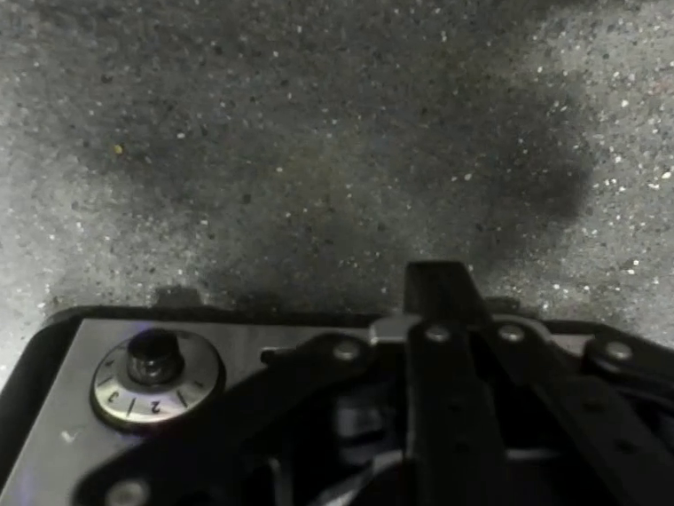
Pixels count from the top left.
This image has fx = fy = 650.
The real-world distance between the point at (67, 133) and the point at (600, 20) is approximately 0.193 m.
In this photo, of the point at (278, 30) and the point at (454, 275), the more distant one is the point at (278, 30).
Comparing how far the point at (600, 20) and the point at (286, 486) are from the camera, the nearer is the point at (286, 486).
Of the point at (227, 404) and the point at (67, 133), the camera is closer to the point at (227, 404).
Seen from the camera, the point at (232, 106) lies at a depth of 0.236 m.
